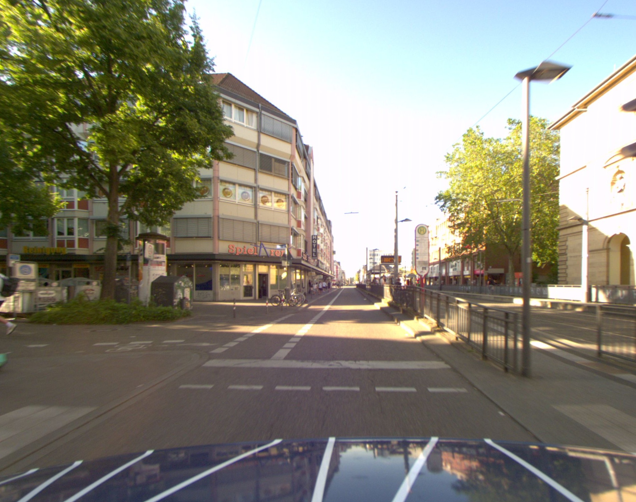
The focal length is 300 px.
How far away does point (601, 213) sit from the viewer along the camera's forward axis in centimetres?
2203

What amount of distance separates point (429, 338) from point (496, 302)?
15.3m

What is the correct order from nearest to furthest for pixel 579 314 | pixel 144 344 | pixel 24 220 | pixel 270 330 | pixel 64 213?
pixel 144 344 < pixel 270 330 < pixel 579 314 < pixel 24 220 < pixel 64 213

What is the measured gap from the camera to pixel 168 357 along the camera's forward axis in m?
6.69

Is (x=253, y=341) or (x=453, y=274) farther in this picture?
(x=453, y=274)

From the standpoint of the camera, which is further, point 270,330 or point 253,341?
point 270,330

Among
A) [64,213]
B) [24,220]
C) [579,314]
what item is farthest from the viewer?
[64,213]

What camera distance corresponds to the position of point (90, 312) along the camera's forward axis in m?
11.6

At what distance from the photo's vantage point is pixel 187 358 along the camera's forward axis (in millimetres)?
6572

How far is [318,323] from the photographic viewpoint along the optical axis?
12.0 m

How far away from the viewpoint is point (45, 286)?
44.0ft

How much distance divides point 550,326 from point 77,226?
3063 cm

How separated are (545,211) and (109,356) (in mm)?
37845

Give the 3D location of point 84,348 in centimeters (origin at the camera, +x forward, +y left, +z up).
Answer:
(766, 583, -244)

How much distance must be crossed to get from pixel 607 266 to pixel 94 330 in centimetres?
3057

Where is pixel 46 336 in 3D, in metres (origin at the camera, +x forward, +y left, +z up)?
(9.36, 8.19, -2.61)

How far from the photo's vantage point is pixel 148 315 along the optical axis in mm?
11658

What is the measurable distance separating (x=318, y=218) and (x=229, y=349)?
148 ft

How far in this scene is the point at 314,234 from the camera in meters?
41.5

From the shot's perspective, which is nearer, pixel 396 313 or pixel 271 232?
pixel 396 313

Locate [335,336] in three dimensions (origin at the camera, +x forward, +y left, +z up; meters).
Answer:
(9.18, -0.56, -2.65)

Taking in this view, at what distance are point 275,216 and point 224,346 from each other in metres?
20.4

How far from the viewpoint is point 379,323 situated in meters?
11.1
